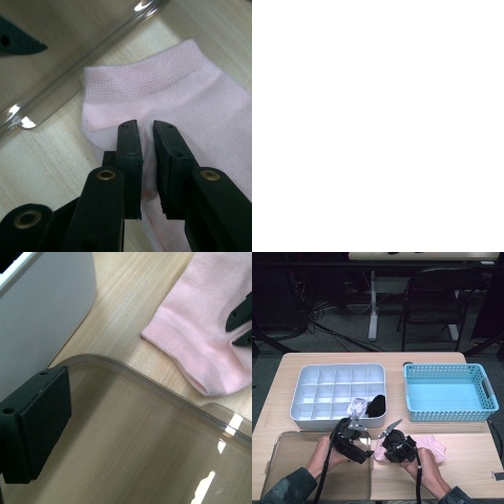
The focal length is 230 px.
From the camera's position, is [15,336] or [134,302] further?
[134,302]

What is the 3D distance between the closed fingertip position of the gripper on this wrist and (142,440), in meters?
0.043

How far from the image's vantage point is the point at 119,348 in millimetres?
160

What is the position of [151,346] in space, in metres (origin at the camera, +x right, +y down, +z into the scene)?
(0.018, -0.023, 0.159)

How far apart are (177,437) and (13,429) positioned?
10.0 cm

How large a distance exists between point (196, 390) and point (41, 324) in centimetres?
10.1

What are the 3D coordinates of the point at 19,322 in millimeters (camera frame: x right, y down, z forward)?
(-47, -25, 106)

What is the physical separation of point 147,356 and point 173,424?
1.94 inches

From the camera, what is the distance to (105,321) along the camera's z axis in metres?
0.167

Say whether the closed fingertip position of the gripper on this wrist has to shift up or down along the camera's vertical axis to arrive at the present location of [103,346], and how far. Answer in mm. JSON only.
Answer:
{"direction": "up", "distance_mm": 30}

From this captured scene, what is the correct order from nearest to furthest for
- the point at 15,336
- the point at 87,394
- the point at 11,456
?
the point at 11,456
the point at 15,336
the point at 87,394

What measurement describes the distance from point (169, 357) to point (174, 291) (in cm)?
5.5

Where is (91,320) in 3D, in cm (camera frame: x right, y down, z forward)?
(-2.4, -4.1, 16.8)

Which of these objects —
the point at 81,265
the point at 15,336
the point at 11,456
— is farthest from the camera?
the point at 81,265

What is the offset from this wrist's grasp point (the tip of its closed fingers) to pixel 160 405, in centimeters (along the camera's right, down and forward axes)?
(0.2, 1.1, 3.4)

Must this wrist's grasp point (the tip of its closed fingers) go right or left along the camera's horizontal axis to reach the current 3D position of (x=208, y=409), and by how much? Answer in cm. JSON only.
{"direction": "right", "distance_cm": 3.3}

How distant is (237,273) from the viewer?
0.171 meters

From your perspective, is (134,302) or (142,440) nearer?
(142,440)

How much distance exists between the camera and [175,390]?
0.149 metres

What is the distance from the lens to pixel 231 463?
0.436ft

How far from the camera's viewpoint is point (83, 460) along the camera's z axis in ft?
0.457

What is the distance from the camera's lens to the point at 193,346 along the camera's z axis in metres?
0.158

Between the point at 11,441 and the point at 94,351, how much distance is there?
101 millimetres

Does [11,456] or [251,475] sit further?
[251,475]

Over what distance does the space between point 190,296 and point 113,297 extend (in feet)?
0.191

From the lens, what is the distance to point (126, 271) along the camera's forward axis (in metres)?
0.180

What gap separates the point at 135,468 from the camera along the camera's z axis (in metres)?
0.136
